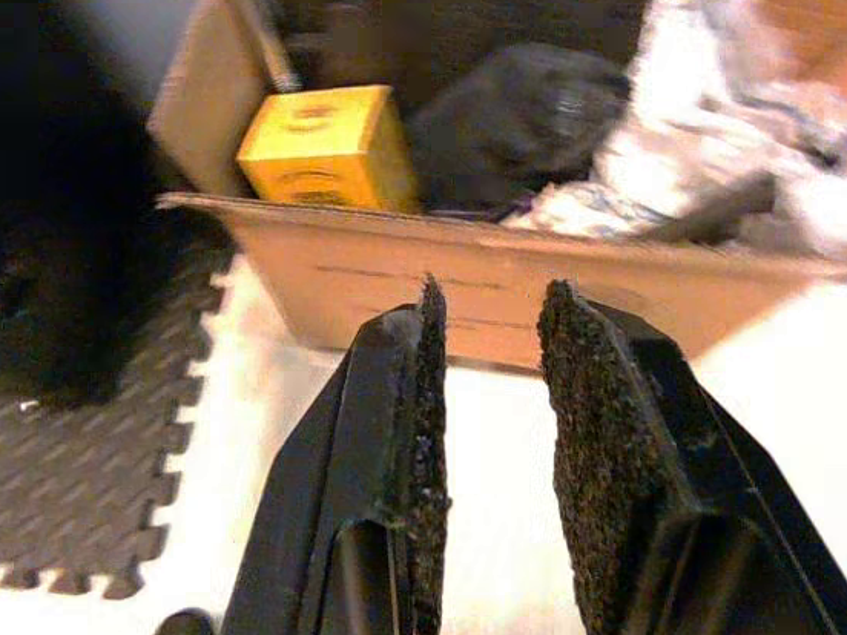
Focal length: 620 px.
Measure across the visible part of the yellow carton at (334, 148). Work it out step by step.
Actual span ≈ 12.7 cm
Endpoints: (240, 148), (405, 148)
Span in the image = 405 - 240 = 165 px
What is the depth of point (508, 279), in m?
0.459
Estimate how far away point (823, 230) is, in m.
0.336
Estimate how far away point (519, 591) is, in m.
0.611
